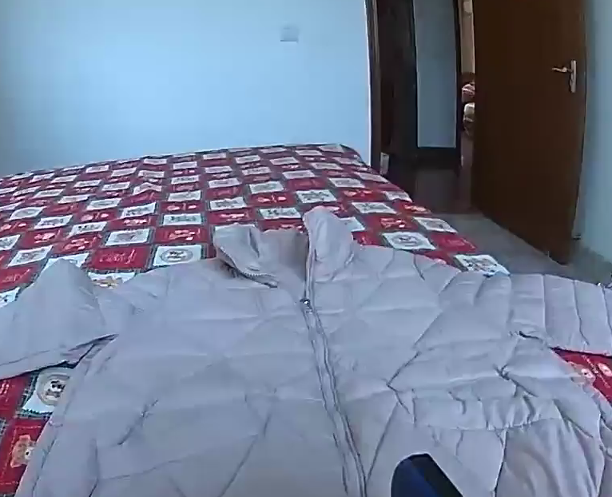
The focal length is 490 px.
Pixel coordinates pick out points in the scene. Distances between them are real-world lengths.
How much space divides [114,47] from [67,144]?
0.554m

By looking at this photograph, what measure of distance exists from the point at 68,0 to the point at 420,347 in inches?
93.69

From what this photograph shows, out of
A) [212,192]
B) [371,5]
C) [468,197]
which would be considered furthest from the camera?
[468,197]

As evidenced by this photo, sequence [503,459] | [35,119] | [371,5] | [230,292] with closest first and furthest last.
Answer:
1. [503,459]
2. [230,292]
3. [35,119]
4. [371,5]

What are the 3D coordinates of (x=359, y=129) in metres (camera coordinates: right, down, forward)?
(0.310, -0.651, 2.663)

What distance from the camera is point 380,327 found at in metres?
0.537

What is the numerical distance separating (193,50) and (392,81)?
2.380 m

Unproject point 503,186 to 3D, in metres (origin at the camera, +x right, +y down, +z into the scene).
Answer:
(1.213, -0.395, 2.809)

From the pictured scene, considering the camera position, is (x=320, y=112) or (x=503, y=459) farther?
(x=320, y=112)

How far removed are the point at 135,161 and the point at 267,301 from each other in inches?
45.00

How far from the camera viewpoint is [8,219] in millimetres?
997

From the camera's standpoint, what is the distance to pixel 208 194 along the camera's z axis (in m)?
1.120

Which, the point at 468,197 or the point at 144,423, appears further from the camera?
the point at 468,197

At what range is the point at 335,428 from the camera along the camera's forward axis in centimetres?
37.7

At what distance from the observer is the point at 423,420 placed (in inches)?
14.91

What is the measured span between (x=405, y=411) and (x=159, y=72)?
89.98 inches

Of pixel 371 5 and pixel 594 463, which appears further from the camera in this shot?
pixel 371 5

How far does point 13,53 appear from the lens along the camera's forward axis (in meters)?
2.004

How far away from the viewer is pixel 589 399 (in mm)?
372

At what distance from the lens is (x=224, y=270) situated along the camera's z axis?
0.674 metres

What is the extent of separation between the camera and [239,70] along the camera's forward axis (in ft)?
7.831

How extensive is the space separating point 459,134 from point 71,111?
3.595 metres

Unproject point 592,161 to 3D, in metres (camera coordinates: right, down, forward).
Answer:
(1.476, -0.473, 2.168)
